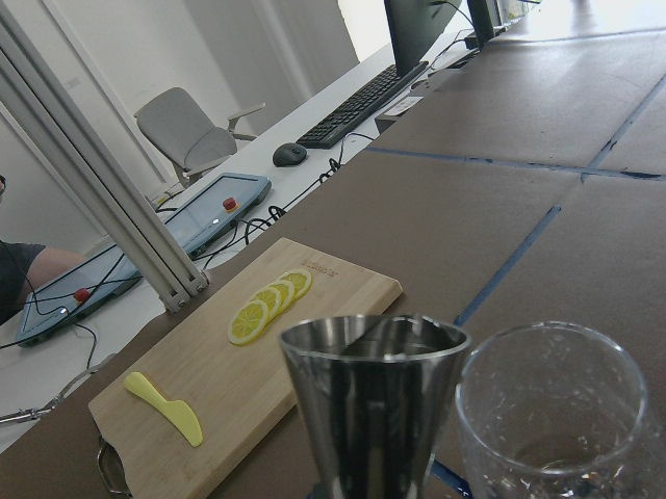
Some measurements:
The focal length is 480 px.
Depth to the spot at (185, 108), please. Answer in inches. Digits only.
86.0
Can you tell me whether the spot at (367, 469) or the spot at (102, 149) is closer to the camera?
spot at (367, 469)
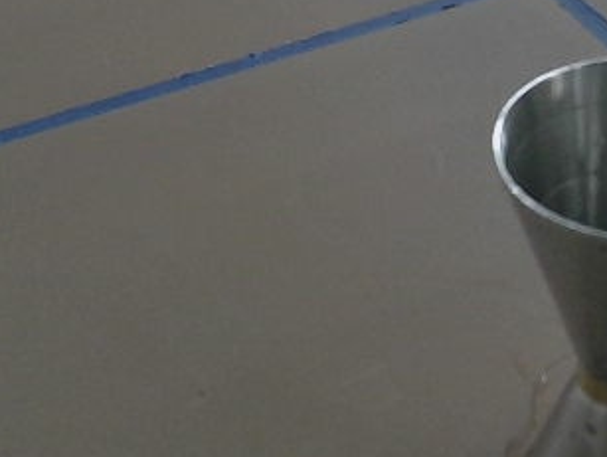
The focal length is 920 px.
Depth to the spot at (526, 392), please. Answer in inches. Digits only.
10.0
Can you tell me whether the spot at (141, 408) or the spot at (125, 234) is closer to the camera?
spot at (141, 408)
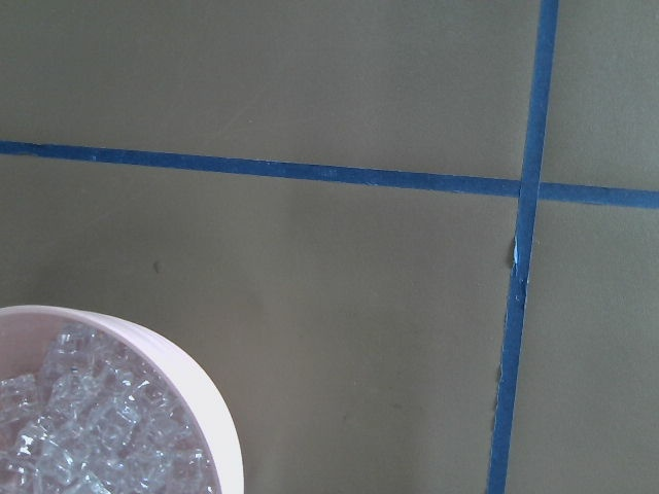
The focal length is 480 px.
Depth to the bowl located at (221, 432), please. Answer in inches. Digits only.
9.4
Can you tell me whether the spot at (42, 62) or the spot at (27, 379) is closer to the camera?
spot at (27, 379)
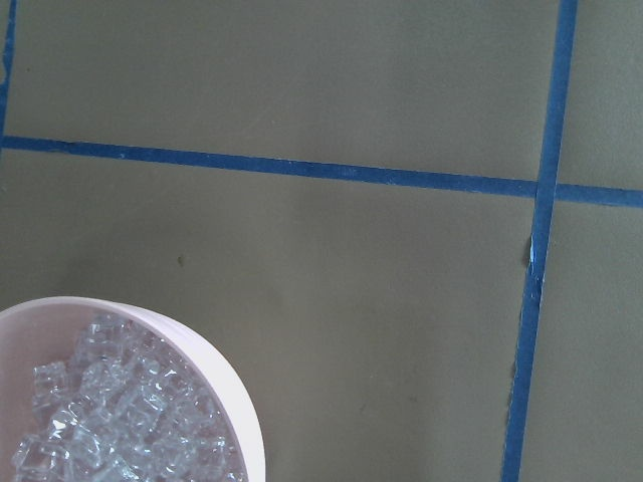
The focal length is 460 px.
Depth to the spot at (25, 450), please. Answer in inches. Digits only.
11.7
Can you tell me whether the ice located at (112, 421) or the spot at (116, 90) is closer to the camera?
ice located at (112, 421)
